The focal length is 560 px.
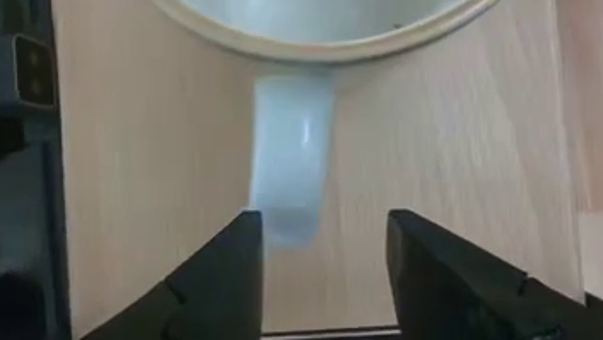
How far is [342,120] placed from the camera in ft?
0.703

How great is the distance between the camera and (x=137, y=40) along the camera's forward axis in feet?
0.709

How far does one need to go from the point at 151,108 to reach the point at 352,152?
81 millimetres

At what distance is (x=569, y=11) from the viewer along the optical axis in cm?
36.1

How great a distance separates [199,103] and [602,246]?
283mm

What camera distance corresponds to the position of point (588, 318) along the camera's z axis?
6.6 cm

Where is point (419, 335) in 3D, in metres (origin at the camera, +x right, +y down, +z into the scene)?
(0.019, 0.026, 0.092)

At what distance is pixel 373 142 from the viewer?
214 millimetres

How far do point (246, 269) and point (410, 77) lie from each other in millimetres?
148

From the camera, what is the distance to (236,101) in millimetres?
215

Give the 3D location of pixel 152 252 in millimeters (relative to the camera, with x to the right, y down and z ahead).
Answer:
(-58, 32, 216)

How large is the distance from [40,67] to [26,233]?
2.647ft

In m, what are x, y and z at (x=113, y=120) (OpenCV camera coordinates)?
(-0.075, -0.020, 0.216)

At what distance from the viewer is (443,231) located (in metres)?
0.095

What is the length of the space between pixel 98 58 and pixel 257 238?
15.5 cm

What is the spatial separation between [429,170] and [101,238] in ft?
0.428

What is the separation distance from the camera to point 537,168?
0.215 metres

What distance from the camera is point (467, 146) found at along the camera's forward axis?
0.703 feet
